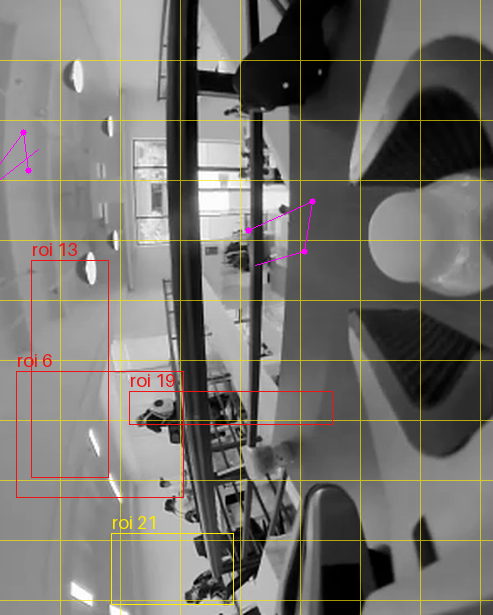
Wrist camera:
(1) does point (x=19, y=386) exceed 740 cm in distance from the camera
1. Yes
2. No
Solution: 2
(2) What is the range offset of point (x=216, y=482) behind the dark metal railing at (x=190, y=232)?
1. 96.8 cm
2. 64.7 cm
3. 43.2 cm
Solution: 3
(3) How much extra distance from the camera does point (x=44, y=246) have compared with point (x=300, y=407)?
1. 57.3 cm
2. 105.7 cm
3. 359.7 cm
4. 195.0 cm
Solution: 3
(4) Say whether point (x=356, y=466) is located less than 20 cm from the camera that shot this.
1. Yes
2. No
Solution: 2
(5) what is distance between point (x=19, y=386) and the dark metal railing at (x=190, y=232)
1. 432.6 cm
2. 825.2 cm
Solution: 1
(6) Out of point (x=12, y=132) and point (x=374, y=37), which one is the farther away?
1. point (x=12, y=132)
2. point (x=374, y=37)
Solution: 1
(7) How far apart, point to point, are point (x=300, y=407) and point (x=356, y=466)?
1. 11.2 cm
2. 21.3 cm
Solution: 2
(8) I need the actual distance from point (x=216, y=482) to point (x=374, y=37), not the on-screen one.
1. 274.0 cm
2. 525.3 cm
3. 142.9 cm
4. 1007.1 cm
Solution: 3
